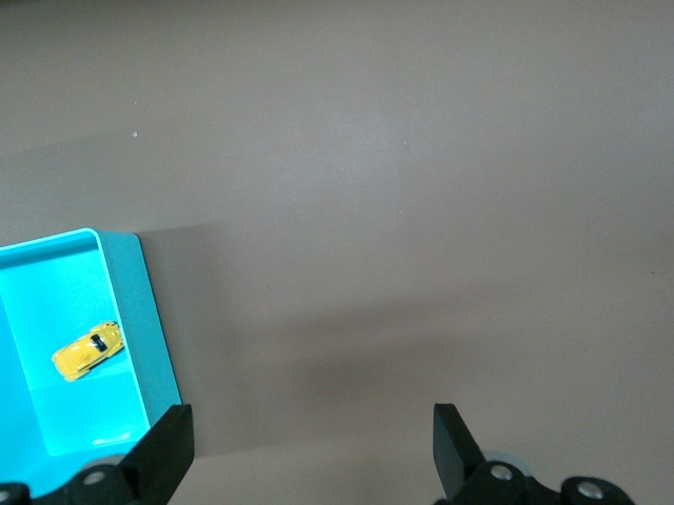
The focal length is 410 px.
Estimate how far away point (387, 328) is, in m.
0.560
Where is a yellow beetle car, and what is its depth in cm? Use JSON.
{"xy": [74, 360], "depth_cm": 52.7}
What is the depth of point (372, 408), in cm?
57.1
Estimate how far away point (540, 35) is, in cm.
51.5
